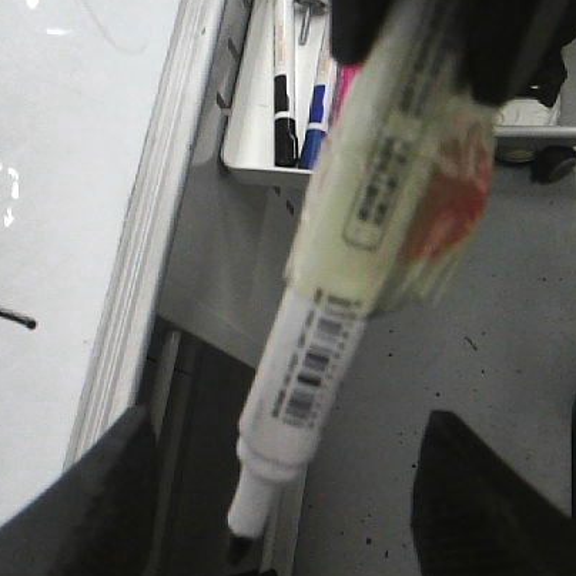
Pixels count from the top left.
From the tips of the fingers, how far is it to the marker seen at (x=284, y=27)?
[A] 41.5 centimetres [B] 62.9 centimetres

[A] 41.5 centimetres

